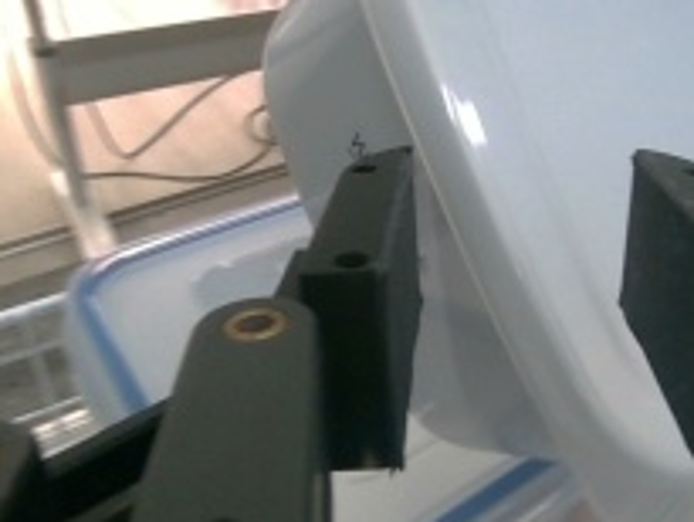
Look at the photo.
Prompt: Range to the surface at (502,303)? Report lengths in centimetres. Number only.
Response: 13.1

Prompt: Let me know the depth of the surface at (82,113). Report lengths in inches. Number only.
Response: 81.5

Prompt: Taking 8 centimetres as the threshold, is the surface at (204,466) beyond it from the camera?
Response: No

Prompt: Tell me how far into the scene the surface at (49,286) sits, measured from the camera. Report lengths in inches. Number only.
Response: 61.5

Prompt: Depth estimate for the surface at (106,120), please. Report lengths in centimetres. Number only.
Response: 207.4

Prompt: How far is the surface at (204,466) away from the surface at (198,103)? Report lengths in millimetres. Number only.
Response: 2169

